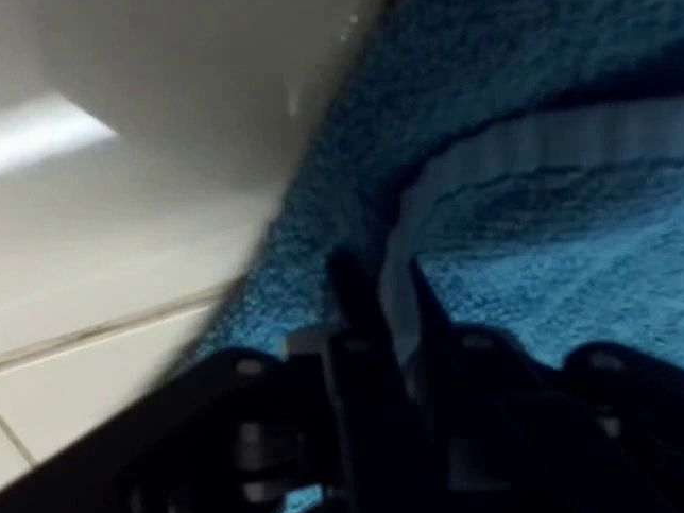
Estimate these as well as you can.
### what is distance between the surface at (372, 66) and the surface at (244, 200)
approx. 0.039 m

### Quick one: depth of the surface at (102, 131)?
approx. 0.144 m

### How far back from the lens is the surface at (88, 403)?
approx. 0.191 m

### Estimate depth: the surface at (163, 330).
approx. 0.181 m

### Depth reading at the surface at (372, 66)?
approx. 0.146 m

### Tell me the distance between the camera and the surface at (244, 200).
approx. 0.163 m

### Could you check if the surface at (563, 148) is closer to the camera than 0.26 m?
yes

